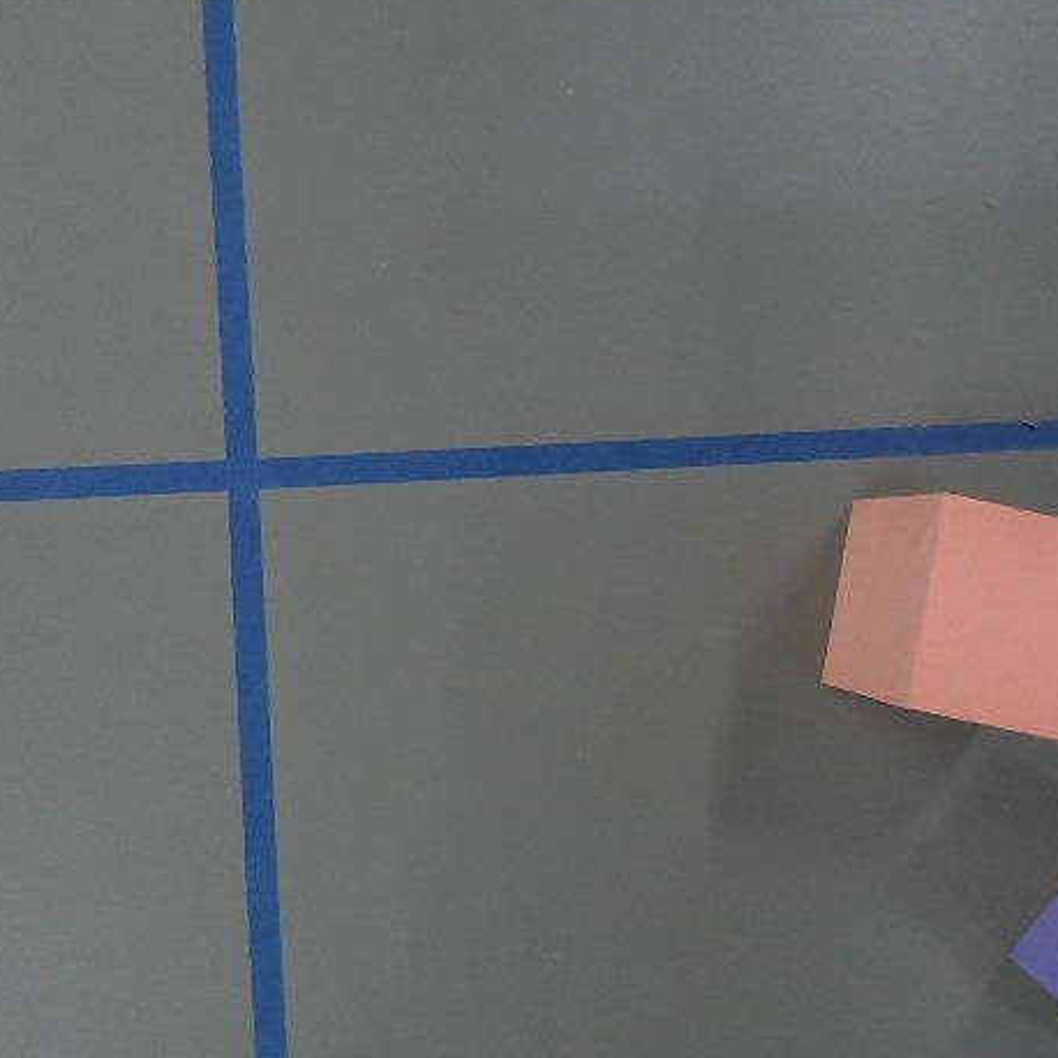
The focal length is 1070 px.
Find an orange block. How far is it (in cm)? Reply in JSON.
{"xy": [982, 613], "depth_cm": 30.0}
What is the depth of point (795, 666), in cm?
35.7
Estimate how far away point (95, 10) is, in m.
0.346
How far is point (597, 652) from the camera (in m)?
0.353
